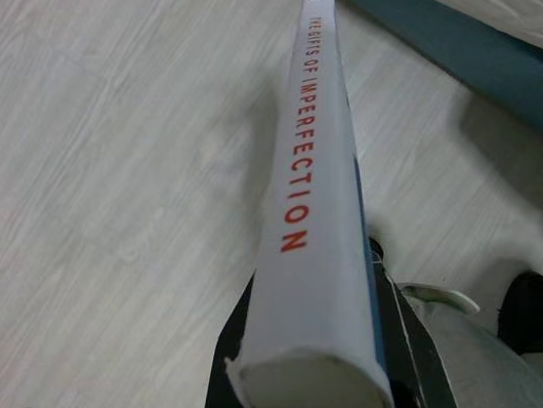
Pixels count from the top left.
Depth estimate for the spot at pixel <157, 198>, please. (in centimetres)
65.4 cm
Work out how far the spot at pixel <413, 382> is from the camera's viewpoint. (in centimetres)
6.9 cm
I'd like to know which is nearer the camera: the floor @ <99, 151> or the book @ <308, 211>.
the book
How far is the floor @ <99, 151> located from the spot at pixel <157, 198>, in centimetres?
11.5 cm
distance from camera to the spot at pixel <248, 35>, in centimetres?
64.0 cm
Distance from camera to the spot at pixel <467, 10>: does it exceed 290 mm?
yes
